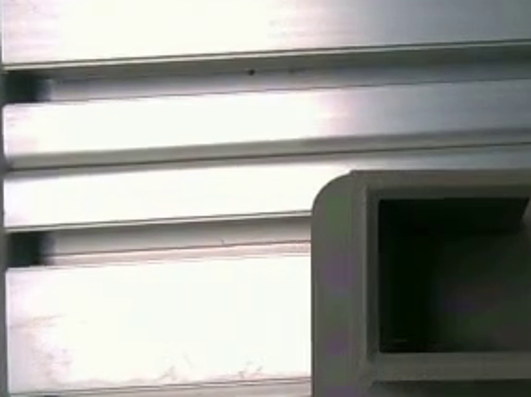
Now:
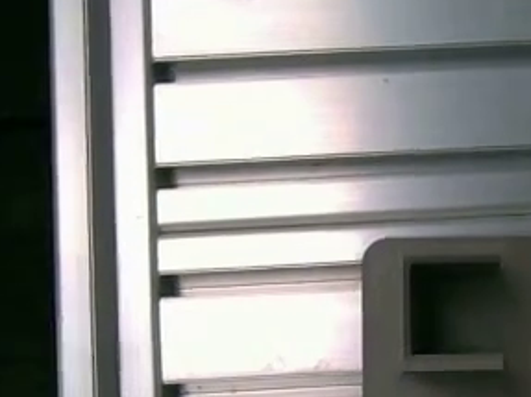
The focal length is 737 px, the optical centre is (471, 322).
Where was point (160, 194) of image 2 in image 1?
[8, 112]
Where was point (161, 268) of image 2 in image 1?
[10, 223]
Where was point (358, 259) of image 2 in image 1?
[308, 208]
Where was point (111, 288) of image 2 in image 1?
out of view
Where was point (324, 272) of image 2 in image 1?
[257, 228]
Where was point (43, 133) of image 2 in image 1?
hidden
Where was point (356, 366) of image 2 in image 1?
[302, 369]
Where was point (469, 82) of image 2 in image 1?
out of view
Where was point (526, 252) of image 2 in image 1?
out of view
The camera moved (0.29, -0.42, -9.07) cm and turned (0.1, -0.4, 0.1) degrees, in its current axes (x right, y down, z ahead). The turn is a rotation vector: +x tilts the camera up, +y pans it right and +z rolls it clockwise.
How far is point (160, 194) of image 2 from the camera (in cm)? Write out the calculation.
Match in image 1: (8, 112)
Lens distortion: too large to triangulate
Depth by eye ~ 26.8 cm
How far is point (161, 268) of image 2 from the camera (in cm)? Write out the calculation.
Match in image 1: (10, 223)
Lens distortion: too large to triangulate
Depth by eye ~ 26.7 cm
